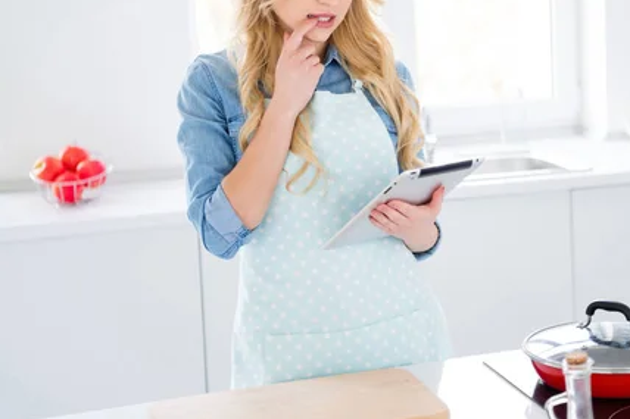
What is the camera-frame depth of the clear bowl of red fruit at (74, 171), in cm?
318.9
